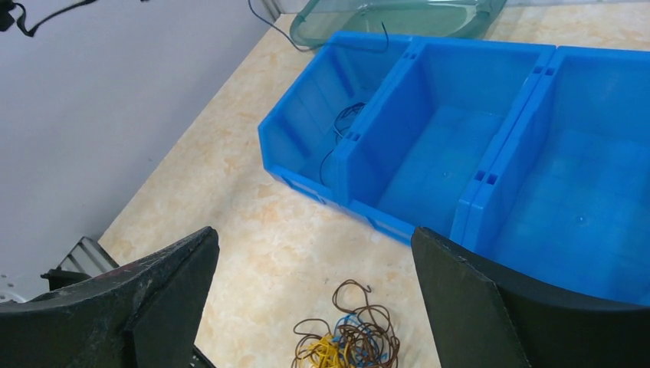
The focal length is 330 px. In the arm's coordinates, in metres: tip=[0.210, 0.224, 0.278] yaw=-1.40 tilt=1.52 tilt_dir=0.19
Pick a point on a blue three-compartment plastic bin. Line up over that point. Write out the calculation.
Blue three-compartment plastic bin: pixel (474, 139)
Going straight down, the gripper lands at: (420, 347)
Offset right in the picture: about 0.117 m
Offset up in the picture: about 0.244 m
Picture right, in the arm's axes = (cos(yaw), sin(yaw)) = (cos(-1.40), sin(-1.40)) = (0.170, -0.985)
Picture up, in the arm's axes = (-sin(yaw), cos(yaw)) = (0.985, 0.170)
Move = offset right * picture right + offset up * picture up = 0.117 * (0.170, -0.985) + 0.244 * (0.985, 0.170) = (0.260, -0.074) m
Goal = tip + move = (0.210, 0.224) + (0.260, -0.074) = (0.470, 0.150) m
Distance to move = sqrt(0.260^2 + (-0.074)^2) = 0.270 m
Already lined up (within 0.02 m)? 0.270 >= 0.02, so no
